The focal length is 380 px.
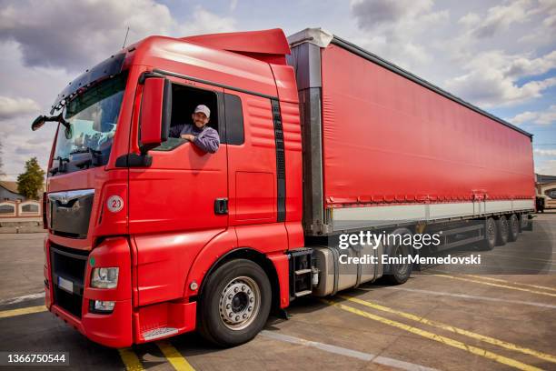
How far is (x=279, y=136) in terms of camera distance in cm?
450

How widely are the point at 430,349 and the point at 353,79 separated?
368cm

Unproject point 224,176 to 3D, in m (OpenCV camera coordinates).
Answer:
(-0.55, -0.09, 3.88)

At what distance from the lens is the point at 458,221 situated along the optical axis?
28.5ft

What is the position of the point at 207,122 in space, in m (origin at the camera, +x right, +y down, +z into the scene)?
(-0.72, -0.65, 3.87)

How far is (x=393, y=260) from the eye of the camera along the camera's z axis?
642 cm

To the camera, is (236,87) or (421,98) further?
(421,98)

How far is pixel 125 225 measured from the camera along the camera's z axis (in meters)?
3.21

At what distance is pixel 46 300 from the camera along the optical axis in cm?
416

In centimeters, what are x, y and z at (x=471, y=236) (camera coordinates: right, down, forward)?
(488, 130, 955)

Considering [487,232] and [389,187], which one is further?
[487,232]

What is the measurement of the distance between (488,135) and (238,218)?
29.2ft

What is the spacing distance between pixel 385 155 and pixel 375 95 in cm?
97

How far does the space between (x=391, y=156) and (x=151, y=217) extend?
4.23 m

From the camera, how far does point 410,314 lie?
16.3 ft

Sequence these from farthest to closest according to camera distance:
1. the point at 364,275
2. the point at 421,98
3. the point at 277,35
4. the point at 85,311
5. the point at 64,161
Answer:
the point at 421,98
the point at 364,275
the point at 277,35
the point at 64,161
the point at 85,311

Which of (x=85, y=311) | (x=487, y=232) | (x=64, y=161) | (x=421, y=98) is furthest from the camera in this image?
(x=487, y=232)

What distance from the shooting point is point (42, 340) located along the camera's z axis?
4219mm

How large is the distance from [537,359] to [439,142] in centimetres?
492

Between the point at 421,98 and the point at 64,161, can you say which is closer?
the point at 64,161

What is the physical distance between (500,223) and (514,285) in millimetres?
5484

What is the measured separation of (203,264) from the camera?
3.60m

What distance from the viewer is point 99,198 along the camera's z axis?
327 centimetres
